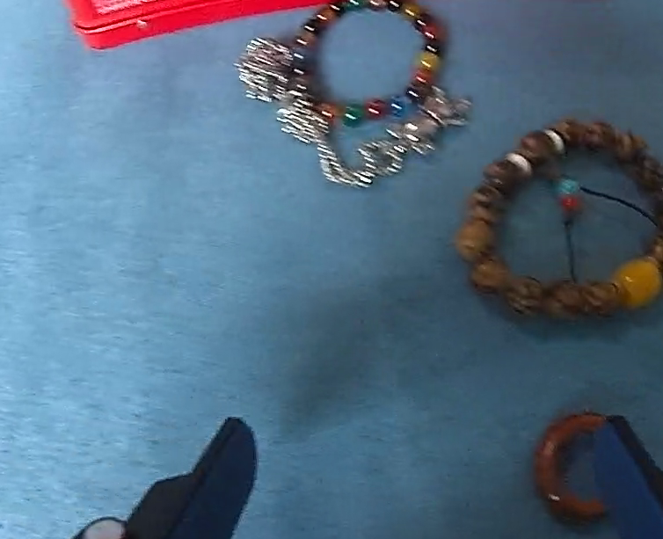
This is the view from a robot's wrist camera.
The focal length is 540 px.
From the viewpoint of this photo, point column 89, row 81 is 18.7 centimeters away.
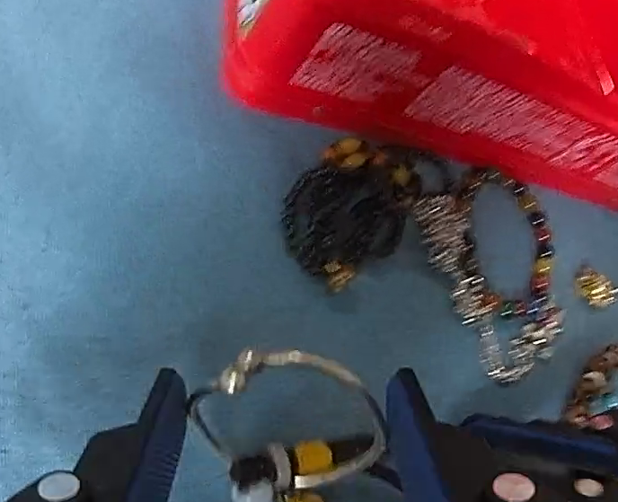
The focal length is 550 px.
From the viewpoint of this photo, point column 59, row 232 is 13.9 centimeters away.
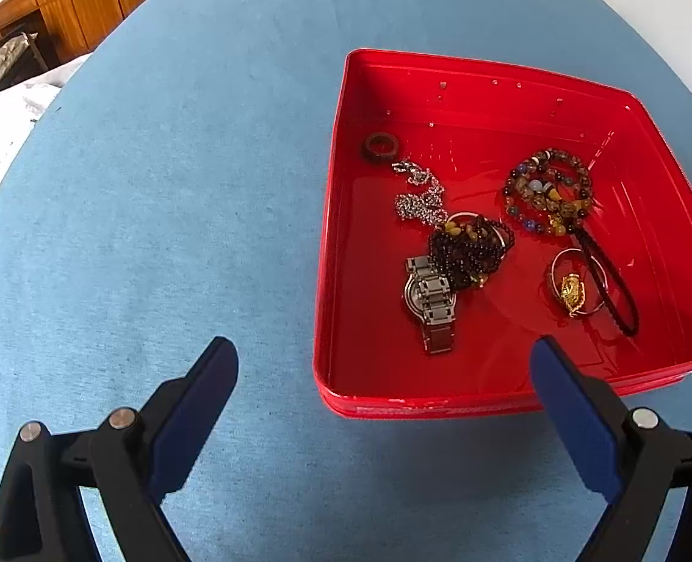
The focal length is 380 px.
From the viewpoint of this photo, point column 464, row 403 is 13.7 centimeters away.
